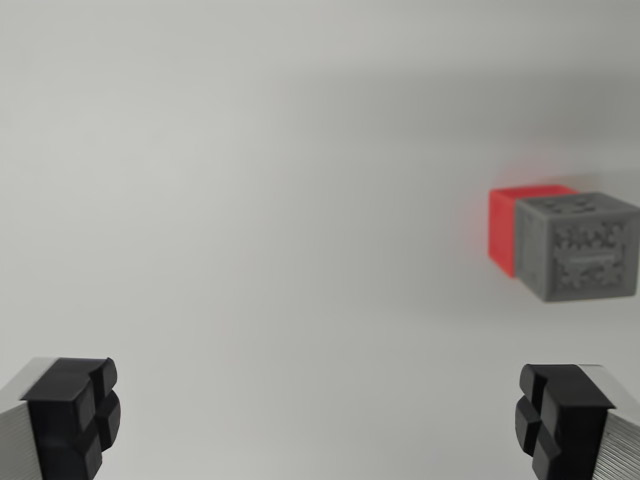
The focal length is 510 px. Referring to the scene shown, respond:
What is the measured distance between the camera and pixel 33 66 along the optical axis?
1.228 feet

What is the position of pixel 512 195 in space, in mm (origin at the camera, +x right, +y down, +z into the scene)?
(136, -34, 372)

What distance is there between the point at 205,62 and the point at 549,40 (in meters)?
0.249

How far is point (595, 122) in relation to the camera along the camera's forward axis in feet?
1.253

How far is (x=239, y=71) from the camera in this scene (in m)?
0.374

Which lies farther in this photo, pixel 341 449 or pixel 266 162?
pixel 341 449

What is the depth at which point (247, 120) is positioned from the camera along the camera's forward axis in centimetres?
38.3

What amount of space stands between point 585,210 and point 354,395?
24.4 cm

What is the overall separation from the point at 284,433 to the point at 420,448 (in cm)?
12.3

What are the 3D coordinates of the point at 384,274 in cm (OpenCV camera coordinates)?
(4.7, 2.7, 41.5)

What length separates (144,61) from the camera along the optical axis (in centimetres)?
37.3

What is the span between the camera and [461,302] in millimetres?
421

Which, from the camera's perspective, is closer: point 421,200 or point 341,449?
point 421,200

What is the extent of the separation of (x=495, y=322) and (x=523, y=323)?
0.076 feet

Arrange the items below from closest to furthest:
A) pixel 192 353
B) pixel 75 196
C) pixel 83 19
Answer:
pixel 83 19
pixel 75 196
pixel 192 353

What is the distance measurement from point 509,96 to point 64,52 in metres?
0.328

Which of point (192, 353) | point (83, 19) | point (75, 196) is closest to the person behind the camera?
point (83, 19)

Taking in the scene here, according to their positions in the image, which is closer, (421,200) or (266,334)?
(421,200)

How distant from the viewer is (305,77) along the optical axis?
0.375 metres

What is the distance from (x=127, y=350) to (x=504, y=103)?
36.5 centimetres

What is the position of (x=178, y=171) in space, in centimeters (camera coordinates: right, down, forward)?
(-11.6, -5.4, 39.4)

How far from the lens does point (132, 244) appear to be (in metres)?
0.410

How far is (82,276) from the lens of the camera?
1.370ft
